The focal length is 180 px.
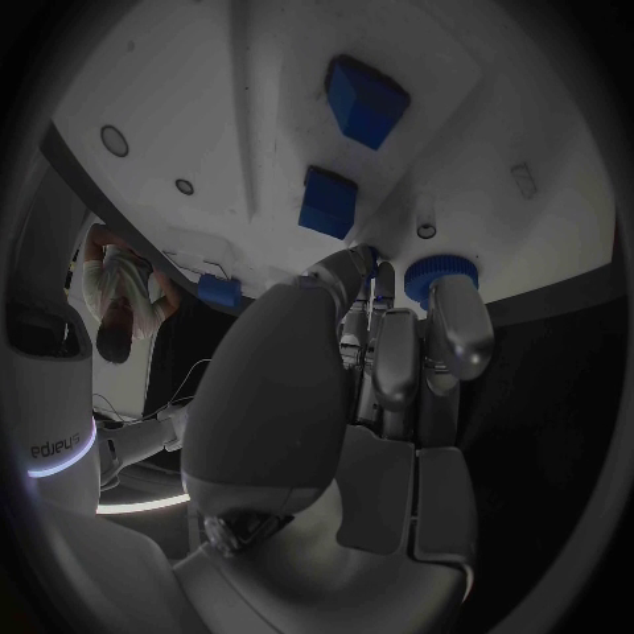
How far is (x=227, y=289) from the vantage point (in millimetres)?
240

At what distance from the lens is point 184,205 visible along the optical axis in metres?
0.095

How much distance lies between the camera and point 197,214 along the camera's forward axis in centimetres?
11.7

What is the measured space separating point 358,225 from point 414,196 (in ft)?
0.107

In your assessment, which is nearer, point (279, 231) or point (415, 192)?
point (415, 192)

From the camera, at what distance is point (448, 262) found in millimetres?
104

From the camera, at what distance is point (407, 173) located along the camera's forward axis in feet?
0.216

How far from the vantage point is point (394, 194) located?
0.259 ft

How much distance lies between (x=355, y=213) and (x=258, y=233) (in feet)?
0.276

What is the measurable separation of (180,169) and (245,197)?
4.1cm

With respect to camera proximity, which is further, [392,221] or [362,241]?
[362,241]

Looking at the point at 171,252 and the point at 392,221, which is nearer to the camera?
the point at 392,221

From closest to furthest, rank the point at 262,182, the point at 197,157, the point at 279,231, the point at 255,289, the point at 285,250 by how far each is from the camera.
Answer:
the point at 197,157, the point at 262,182, the point at 279,231, the point at 285,250, the point at 255,289

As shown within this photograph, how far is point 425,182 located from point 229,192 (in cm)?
10.2

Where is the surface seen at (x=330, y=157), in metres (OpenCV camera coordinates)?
(0.004, -0.050, 0.060)

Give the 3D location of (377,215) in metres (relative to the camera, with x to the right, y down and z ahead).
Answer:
(0.033, -0.048, 0.096)

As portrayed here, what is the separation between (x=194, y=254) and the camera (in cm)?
14.2

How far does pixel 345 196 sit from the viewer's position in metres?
0.068

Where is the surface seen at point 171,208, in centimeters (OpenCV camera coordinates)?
(-11.1, -6.6, 9.7)

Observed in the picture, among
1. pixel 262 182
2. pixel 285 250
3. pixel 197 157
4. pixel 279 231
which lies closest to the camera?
pixel 197 157

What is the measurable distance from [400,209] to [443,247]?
1.66 inches

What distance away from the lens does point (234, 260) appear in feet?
0.616

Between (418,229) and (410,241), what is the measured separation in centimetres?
3.6
